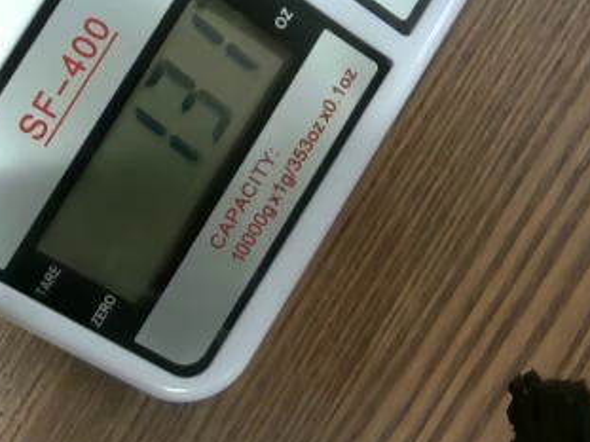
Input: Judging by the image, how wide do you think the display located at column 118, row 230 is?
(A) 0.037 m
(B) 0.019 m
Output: (B)
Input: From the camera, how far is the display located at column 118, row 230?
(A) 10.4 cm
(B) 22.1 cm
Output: (A)
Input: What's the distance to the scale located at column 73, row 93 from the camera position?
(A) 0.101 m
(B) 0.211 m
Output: (A)
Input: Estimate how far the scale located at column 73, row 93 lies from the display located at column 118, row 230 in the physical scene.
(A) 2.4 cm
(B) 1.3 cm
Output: (A)
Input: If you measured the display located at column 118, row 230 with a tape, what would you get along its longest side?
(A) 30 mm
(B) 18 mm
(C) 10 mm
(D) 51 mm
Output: (D)
